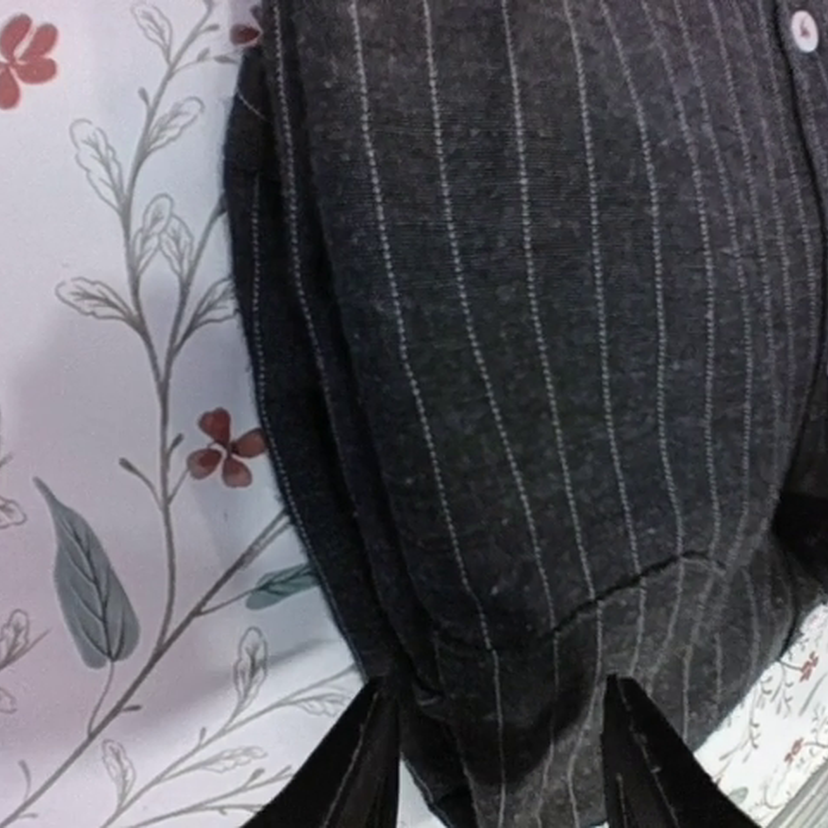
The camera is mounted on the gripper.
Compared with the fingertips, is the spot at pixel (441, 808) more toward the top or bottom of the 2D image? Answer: bottom
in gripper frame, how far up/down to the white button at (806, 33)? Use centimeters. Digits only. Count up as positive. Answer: +12.4
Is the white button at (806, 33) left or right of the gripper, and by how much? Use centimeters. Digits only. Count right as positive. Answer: +8.0
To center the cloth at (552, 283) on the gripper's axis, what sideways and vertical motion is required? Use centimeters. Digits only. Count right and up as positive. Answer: [+0.8, +6.5]
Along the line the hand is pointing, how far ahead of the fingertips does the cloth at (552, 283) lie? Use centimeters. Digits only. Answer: 2.8
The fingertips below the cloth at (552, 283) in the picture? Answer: yes
